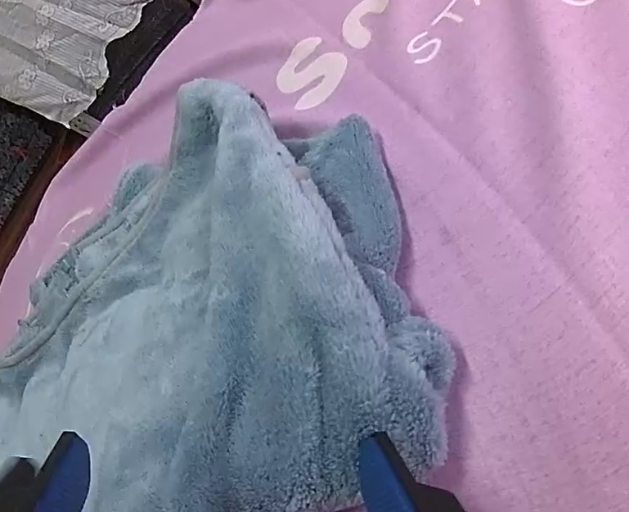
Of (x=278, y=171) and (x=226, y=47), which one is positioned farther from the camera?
(x=226, y=47)

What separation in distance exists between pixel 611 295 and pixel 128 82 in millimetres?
1252

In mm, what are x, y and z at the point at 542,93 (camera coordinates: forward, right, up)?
(175, 91, 64)

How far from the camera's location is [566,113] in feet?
0.54

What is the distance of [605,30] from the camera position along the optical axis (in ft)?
0.53

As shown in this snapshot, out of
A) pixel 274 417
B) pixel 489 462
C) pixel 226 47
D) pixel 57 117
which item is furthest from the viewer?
pixel 57 117

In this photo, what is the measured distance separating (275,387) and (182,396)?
0.04 m

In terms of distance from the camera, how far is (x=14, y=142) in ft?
4.01

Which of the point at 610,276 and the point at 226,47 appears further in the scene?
the point at 226,47

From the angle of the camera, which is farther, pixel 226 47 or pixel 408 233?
pixel 226 47

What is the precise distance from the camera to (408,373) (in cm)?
13.9

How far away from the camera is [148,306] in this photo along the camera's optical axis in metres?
0.23

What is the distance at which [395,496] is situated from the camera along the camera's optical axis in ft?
0.30

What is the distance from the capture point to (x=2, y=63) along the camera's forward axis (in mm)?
899

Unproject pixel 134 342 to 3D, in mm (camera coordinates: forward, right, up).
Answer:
(217, -82, -39)

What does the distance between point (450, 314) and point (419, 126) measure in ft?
0.30

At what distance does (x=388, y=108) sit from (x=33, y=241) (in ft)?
1.92

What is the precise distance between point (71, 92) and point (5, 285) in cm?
54.4

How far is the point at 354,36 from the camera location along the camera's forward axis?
11.19 inches

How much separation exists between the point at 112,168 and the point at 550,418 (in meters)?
0.49

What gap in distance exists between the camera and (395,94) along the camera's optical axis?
23.5 centimetres

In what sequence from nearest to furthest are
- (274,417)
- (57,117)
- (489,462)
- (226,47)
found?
(489,462) → (274,417) → (226,47) → (57,117)

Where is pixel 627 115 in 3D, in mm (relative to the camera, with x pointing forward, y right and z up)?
(145, 110, 51)
